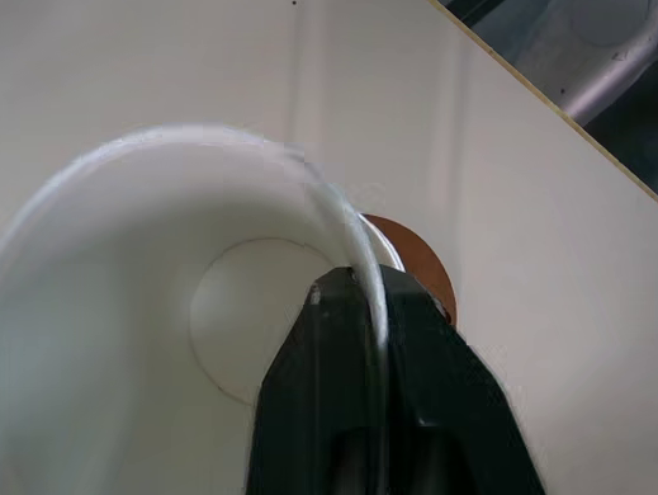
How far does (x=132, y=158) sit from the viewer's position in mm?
87

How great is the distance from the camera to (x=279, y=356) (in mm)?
67

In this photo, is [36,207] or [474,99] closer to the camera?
[36,207]

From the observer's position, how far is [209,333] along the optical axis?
0.500 ft

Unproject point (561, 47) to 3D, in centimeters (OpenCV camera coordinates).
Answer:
(19.5, -16.9, 42.7)

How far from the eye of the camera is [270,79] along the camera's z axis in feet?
0.920

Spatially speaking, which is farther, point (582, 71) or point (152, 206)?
point (582, 71)

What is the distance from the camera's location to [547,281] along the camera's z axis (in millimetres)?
233

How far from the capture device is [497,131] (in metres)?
0.248

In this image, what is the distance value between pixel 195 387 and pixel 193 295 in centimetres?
2.7

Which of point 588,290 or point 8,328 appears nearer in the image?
point 8,328

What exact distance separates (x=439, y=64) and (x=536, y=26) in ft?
0.808

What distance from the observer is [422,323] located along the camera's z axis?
2.77 inches

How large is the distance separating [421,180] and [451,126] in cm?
3.1

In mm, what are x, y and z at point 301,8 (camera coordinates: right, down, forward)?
(-16, -136, 282)

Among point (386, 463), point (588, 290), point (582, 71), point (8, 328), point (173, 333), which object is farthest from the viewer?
point (582, 71)

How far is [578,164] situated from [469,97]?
6.1 centimetres

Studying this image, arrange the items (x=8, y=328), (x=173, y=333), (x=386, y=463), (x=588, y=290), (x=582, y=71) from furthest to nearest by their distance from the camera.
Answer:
(x=582, y=71) > (x=588, y=290) > (x=173, y=333) > (x=8, y=328) > (x=386, y=463)

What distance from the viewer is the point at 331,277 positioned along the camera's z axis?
81mm

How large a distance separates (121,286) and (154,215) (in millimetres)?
22

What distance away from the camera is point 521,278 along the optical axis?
23.6 cm

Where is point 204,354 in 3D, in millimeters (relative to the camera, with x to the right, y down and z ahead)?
(-38, 33, 152)
